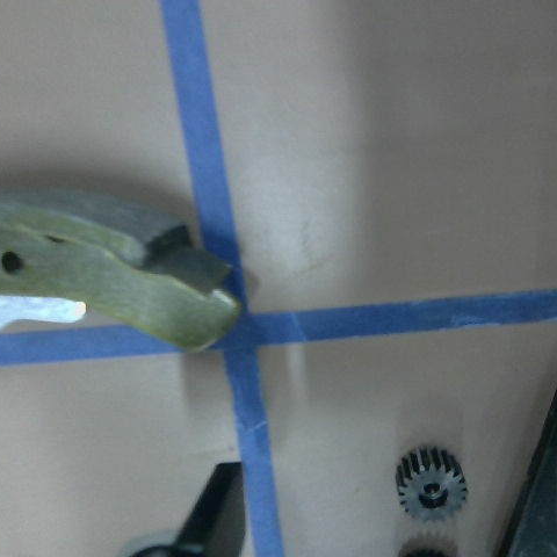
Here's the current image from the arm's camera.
### In gripper coordinates, how is the small dark toothed bearing gear at (432, 490) offset from the fingertips?
right by 1.2 centimetres, down by 1.1 centimetres, forward by 1.1 centimetres

